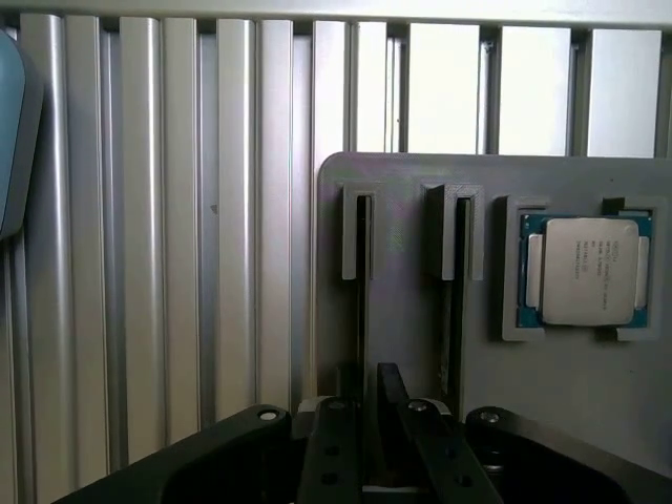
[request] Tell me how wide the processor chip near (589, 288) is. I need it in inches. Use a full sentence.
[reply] Measured across, the processor chip near (589, 288) comes to 1.5 inches.
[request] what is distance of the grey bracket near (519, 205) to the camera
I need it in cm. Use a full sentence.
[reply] The depth of the grey bracket near (519, 205) is 16.2 centimeters.
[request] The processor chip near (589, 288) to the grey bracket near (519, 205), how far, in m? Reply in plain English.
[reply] Straight-line distance, the processor chip near (589, 288) to the grey bracket near (519, 205): 0.043 meters.
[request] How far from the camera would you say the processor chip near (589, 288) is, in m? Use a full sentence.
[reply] The processor chip near (589, 288) lies at roughly 0.161 meters from the camera.
